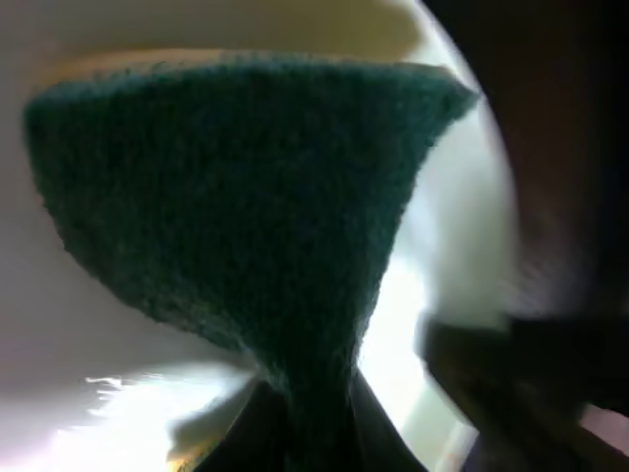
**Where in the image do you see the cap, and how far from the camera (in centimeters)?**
I can't see the cap here.

**Is the spot at [194, 209] more remote from the camera than the spot at [520, 416]? Return a boolean.**
false

